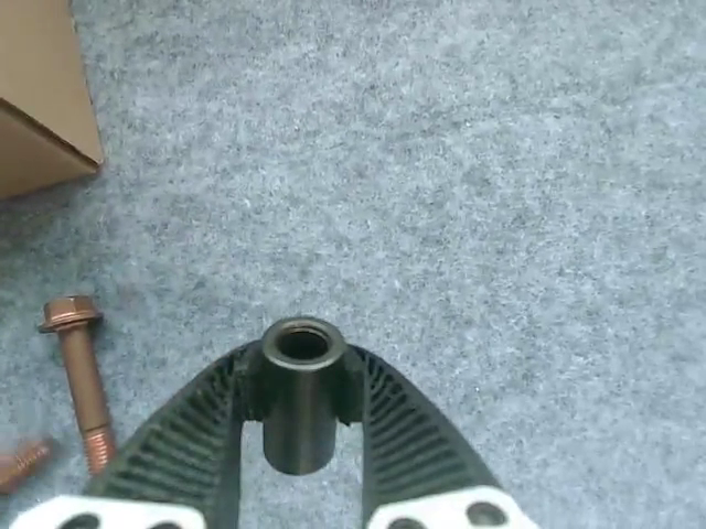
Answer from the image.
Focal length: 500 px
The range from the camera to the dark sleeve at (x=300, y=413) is 11cm.
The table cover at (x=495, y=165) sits 18cm from the camera.
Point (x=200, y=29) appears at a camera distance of 20cm.
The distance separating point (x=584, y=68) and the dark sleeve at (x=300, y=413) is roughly 16cm.
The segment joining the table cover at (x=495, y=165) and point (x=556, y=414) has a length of 9cm.
